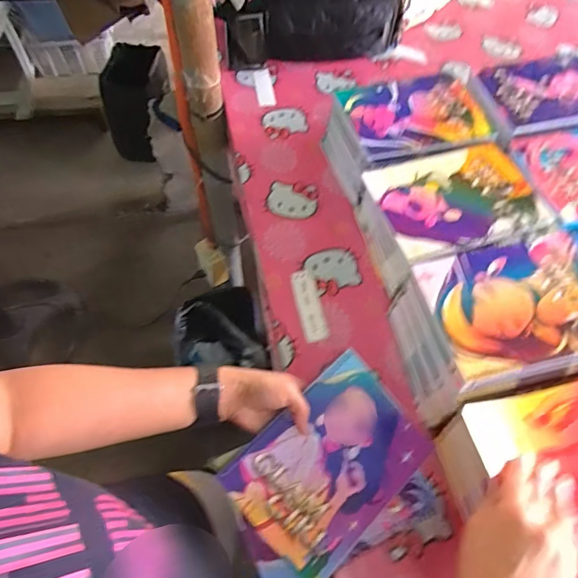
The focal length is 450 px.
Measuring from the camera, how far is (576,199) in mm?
582

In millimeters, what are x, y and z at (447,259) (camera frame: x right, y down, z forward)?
(186, -34, 525)

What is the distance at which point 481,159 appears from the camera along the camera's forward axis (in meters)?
0.61

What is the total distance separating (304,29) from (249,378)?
683 millimetres

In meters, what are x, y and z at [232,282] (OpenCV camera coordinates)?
(-0.153, -0.018, 1.213)

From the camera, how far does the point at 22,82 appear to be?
6.065 ft

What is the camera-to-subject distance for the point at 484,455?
1.304 feet

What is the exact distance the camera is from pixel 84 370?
1.398 ft

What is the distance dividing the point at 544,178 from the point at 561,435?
347mm

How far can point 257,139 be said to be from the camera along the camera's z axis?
77.9 cm

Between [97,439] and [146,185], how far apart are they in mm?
1605

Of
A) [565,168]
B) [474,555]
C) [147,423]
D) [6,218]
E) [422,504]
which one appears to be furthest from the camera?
[6,218]

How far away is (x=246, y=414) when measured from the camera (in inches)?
18.51

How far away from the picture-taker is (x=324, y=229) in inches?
26.48

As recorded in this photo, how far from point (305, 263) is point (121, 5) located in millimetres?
1304

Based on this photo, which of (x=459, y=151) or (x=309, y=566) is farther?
(x=459, y=151)

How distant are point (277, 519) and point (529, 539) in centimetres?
23.3

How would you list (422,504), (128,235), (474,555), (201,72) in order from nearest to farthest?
(474,555), (422,504), (201,72), (128,235)

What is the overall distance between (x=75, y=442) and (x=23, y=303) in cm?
129.4

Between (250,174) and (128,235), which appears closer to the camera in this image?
(250,174)

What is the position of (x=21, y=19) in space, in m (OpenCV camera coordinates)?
(-1.031, -1.038, 1.725)

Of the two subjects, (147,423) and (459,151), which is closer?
(147,423)

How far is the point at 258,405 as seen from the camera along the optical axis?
0.46 m
